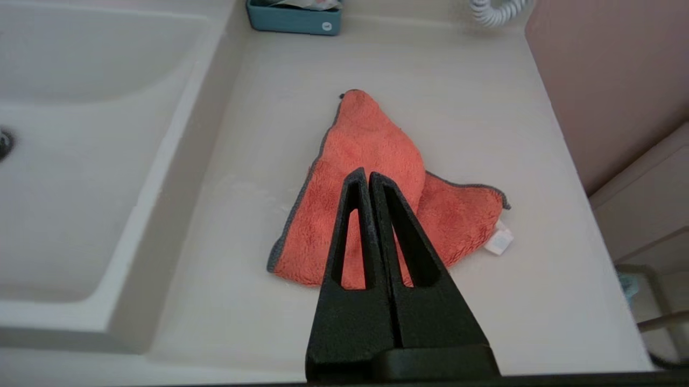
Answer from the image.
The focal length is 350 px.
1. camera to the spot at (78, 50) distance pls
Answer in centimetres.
38.4 centimetres
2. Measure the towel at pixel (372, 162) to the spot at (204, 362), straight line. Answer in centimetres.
19.8 centimetres
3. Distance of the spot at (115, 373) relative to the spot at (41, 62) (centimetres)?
37.4 centimetres
